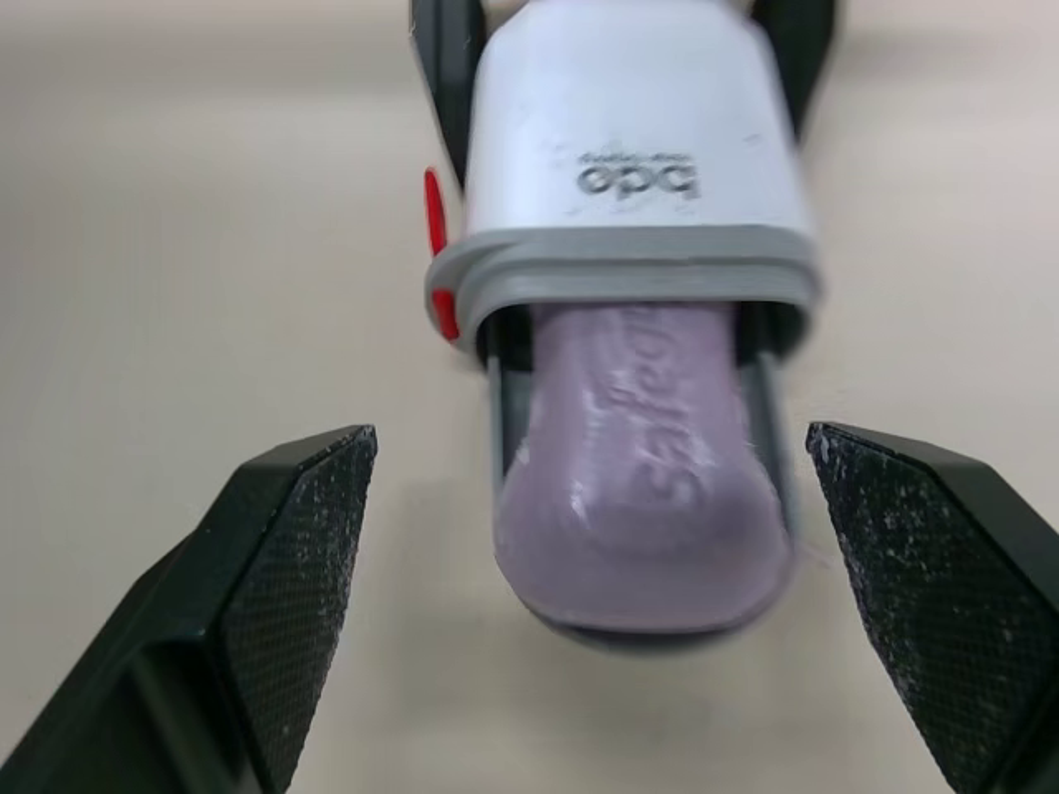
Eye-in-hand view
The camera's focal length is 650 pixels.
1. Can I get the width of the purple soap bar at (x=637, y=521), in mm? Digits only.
37
